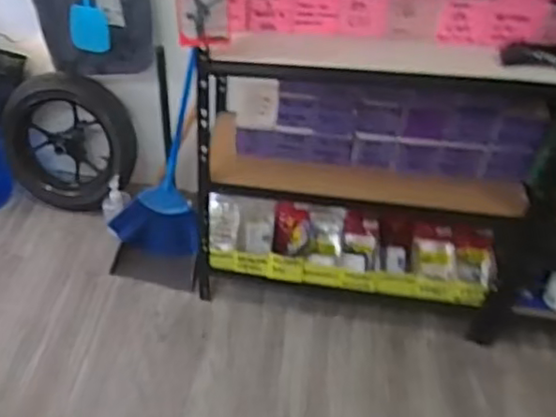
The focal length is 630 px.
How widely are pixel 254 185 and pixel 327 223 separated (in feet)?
0.755

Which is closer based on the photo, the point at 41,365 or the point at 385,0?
the point at 385,0

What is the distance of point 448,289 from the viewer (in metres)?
1.722

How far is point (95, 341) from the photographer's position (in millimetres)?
1735

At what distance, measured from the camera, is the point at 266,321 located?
1860mm

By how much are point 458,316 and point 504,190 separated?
1.426 ft

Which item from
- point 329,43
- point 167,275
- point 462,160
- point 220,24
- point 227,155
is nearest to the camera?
point 220,24

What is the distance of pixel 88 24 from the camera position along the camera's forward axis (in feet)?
5.453

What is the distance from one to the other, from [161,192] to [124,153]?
0.592ft

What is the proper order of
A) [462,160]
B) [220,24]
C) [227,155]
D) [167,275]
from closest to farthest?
[220,24] → [462,160] → [227,155] → [167,275]

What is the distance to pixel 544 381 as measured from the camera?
1893mm

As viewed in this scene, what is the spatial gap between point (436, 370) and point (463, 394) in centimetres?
8.8

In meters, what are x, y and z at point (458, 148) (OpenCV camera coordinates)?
(0.397, -0.140, 1.567)

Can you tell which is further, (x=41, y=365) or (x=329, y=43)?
(x=41, y=365)

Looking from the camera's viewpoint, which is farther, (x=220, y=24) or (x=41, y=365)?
(x=41, y=365)

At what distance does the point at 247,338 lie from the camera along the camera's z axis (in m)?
1.808

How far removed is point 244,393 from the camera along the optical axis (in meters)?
1.680

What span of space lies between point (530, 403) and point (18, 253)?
58.83 inches

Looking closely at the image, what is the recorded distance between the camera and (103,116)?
188.5 centimetres

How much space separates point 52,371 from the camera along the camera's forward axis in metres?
1.648

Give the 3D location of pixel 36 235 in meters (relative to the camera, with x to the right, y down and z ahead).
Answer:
(-0.812, 0.094, 1.995)

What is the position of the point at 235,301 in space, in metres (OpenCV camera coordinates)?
(-0.134, 0.274, 1.880)

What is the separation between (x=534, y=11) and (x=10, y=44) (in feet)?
4.496
